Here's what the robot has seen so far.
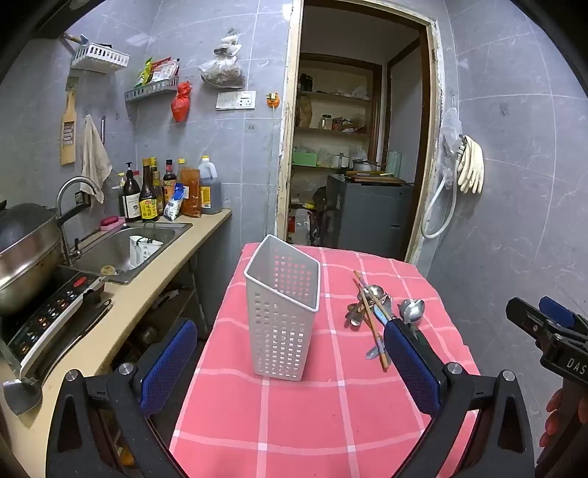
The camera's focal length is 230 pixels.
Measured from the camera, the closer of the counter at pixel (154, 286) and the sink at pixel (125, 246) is the counter.
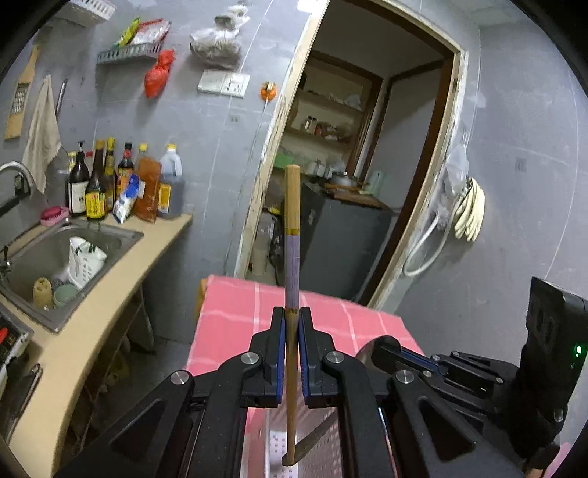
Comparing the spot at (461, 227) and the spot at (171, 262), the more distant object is the spot at (171, 262).
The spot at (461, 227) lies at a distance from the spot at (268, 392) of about 36.2 inches.
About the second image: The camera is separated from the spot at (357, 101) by 66.5 inches.
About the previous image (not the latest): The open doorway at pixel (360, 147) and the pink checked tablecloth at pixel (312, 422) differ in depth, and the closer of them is the pink checked tablecloth.
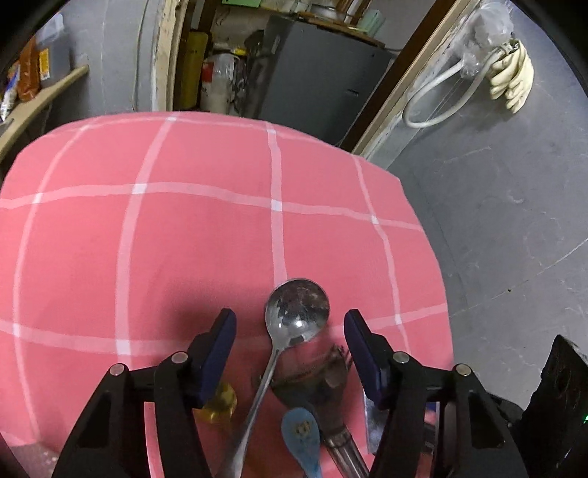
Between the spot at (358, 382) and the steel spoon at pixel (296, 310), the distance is 3.0 inches.
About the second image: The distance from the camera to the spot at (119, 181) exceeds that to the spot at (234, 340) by 10.6 inches.
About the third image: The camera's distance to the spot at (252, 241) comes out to 6.2 inches.
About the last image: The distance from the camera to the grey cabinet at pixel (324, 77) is 29.6 inches.
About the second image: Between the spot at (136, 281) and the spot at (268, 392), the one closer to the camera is the spot at (268, 392).
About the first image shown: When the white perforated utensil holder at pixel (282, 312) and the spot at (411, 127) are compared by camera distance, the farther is the spot at (411, 127).
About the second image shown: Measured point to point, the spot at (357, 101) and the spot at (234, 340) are 86.7 inches apart.
